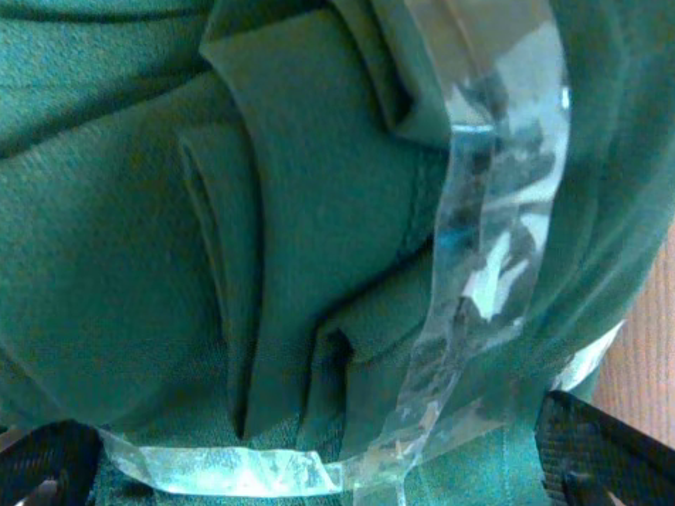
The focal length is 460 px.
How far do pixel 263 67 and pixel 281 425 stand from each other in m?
0.057

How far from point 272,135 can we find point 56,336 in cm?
4.0

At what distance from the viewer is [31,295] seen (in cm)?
5.6

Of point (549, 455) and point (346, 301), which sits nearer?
point (346, 301)

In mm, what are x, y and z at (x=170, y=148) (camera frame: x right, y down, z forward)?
(-21, -13, 56)

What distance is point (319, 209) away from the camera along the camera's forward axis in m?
0.060

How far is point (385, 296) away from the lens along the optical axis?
6.7 cm

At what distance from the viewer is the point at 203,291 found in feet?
0.210

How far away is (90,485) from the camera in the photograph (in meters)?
0.087

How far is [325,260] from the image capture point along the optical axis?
0.210ft

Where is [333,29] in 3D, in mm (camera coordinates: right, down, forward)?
(-1, -28, 57)

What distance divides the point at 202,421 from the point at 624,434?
0.224ft

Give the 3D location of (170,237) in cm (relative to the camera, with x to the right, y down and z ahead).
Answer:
(-2.2, -0.2, 6.0)

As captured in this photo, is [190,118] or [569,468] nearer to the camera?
[190,118]

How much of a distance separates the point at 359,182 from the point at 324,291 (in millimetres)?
16

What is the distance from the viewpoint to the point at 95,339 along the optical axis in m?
0.061

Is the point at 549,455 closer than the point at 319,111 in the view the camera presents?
No

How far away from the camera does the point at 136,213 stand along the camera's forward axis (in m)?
0.057

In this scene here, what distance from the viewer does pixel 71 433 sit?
3.11 inches

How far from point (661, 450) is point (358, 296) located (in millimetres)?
51
